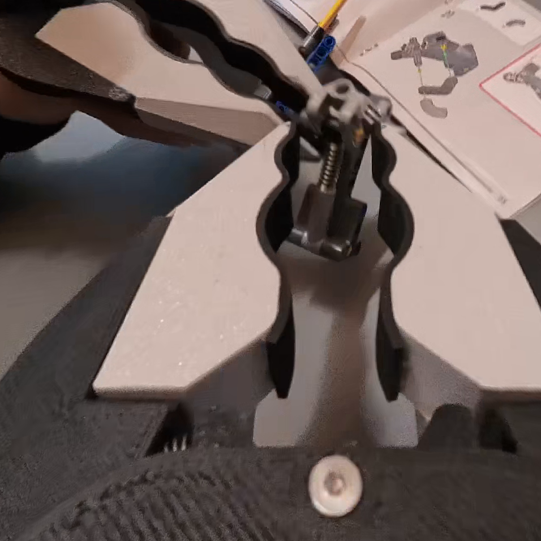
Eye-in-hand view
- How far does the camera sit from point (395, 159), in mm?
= 105
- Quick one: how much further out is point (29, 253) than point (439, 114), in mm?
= 64
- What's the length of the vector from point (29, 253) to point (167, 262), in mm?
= 214
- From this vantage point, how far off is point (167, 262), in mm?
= 88
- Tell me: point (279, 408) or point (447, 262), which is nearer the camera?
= point (447, 262)
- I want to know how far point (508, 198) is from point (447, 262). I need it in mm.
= 126
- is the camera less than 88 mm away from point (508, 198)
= no
